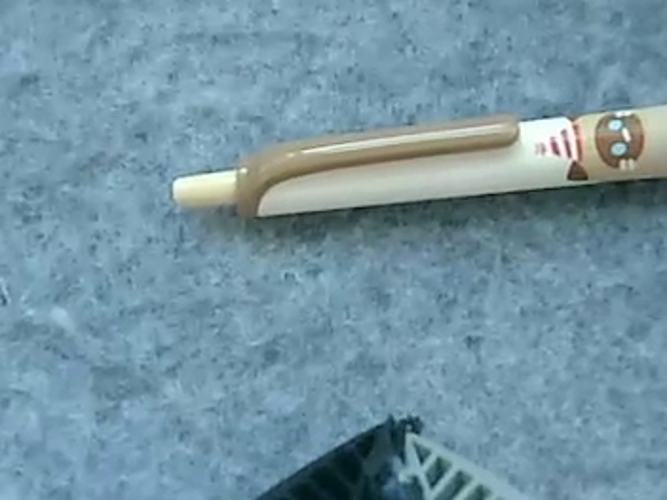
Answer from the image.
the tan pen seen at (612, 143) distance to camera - 13.1 centimeters
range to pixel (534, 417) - 13.6 centimeters
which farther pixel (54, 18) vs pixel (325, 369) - Pixel (54, 18)
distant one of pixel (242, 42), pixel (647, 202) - Pixel (242, 42)
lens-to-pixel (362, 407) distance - 14.5 centimeters
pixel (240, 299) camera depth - 15.4 centimeters
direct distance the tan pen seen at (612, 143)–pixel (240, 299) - 6.9 centimeters
